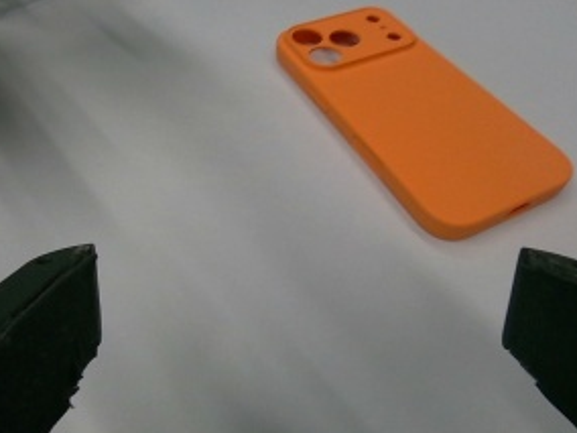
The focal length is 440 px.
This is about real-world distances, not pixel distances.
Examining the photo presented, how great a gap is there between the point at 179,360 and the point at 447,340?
0.09m

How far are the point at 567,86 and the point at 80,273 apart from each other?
0.26 metres

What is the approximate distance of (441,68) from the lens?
233 millimetres

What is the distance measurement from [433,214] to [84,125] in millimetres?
170

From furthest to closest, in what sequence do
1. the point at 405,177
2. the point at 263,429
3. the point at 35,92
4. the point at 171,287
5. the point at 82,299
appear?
the point at 35,92 → the point at 405,177 → the point at 171,287 → the point at 263,429 → the point at 82,299

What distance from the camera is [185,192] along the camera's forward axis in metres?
0.19

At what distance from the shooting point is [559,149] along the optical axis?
20.0 centimetres

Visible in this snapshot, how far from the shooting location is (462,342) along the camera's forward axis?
0.15 m

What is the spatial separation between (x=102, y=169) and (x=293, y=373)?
12.5 cm

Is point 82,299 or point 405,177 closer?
point 82,299

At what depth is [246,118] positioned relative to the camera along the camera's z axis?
0.22 m

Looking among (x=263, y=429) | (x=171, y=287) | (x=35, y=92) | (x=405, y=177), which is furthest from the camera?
(x=35, y=92)

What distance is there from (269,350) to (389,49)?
17.1cm

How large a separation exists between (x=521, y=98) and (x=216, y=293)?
189mm

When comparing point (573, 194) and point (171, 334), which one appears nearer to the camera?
point (171, 334)

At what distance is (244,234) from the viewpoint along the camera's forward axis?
0.588ft

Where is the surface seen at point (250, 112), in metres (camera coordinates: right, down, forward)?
(-0.019, -0.052, 0.225)

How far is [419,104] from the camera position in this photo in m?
0.21

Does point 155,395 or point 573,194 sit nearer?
point 155,395

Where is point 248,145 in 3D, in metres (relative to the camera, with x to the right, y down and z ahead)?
(-0.019, -0.034, 0.210)

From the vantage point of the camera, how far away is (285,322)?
15.7 centimetres

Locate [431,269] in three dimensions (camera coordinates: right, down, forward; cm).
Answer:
(5.4, 2.0, 17.3)

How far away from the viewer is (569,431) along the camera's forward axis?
0.14 m
